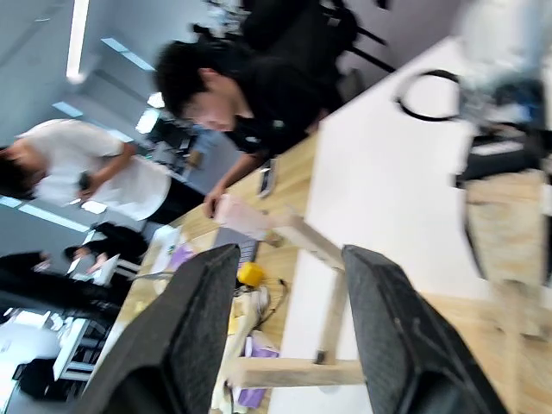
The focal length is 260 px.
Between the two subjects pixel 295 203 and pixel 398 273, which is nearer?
pixel 398 273

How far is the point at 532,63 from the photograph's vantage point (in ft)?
0.578

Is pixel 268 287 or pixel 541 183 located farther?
pixel 268 287

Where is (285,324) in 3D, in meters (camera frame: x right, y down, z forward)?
(0.003, 0.198, 0.526)

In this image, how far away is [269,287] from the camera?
2.004 feet

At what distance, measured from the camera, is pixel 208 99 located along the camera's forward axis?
0.786 metres

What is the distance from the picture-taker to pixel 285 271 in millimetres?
595

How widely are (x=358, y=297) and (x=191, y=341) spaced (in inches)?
2.03

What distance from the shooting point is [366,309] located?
77 mm

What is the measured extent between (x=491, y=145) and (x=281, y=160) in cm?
69.7

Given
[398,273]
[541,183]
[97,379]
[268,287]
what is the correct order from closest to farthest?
[97,379]
[398,273]
[541,183]
[268,287]

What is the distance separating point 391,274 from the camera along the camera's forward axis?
0.235 ft

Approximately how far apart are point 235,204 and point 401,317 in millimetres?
571

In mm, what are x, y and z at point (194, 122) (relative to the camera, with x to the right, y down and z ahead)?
(-281, -328, 826)

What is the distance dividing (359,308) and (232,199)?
0.556 meters

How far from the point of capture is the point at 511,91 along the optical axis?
0.188 meters

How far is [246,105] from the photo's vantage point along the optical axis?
844mm

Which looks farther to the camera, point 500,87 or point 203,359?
point 500,87

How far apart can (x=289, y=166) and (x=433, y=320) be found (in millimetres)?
775

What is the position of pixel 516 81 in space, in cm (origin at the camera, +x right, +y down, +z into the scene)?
(16.6, -10.4, 18.4)

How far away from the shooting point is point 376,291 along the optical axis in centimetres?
7.0

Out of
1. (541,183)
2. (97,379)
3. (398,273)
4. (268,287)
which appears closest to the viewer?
(97,379)

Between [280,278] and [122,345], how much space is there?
1.800ft
